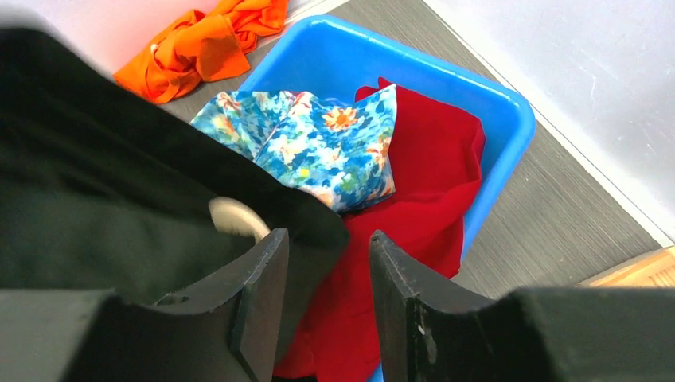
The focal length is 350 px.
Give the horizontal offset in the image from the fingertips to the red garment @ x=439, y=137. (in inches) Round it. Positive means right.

5

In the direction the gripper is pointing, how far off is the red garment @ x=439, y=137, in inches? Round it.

9

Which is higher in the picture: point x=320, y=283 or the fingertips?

the fingertips

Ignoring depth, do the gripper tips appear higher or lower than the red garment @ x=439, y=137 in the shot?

lower

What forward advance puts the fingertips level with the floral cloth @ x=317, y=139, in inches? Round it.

7

